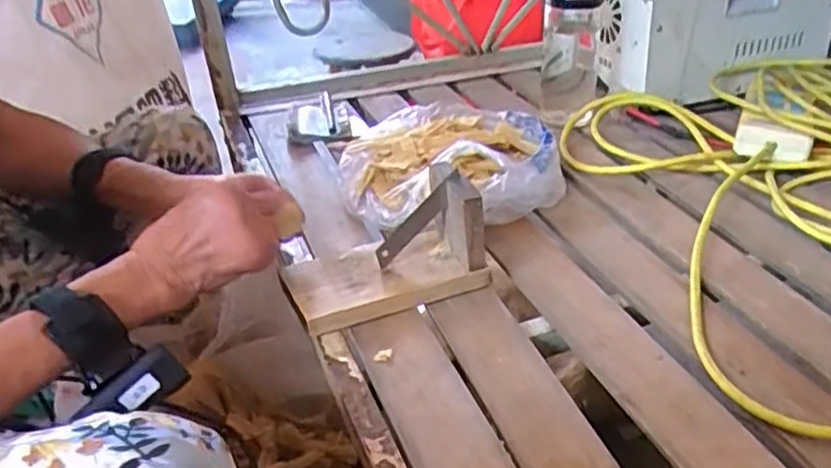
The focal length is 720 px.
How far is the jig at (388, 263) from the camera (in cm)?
59.8
